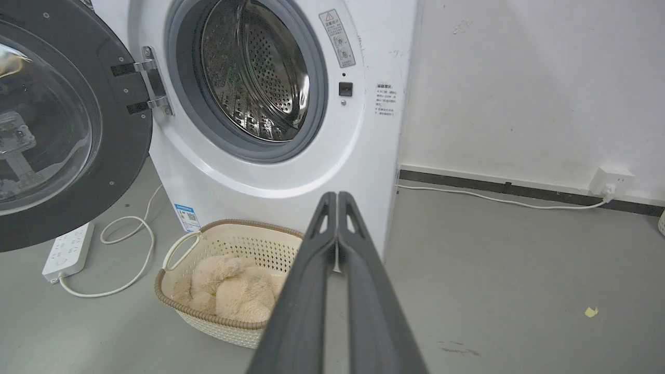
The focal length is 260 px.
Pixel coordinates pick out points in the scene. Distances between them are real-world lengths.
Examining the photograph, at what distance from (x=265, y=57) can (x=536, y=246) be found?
0.960 meters

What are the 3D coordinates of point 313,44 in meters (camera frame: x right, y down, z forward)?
(-0.028, -0.213, 0.393)

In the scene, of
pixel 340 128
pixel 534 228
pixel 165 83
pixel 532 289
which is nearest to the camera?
pixel 340 128

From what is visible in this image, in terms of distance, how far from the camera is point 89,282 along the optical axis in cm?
67.5

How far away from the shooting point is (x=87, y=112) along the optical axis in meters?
0.444

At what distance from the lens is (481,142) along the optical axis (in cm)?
88.9

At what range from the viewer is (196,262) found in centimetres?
59.3

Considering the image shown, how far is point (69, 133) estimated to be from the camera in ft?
1.442

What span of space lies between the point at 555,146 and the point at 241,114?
99.1 cm

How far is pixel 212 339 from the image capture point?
547 millimetres

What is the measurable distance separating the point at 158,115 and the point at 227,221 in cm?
28.7

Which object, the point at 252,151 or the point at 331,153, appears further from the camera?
the point at 252,151

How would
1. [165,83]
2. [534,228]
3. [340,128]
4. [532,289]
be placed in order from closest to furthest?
1. [340,128]
2. [165,83]
3. [532,289]
4. [534,228]

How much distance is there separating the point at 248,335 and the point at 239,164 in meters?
0.347

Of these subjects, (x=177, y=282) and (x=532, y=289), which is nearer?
(x=177, y=282)

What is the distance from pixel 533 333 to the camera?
54.0 centimetres

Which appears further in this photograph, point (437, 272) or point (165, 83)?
point (437, 272)

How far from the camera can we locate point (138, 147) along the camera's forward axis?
1.741 feet

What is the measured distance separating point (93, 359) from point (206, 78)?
2.156 feet

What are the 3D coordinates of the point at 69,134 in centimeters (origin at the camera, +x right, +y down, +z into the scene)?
(-47.0, -8.7, 44.0)

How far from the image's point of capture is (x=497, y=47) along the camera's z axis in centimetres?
73.5

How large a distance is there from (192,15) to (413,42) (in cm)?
39.5

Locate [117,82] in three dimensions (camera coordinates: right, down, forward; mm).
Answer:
(-400, -189, 465)
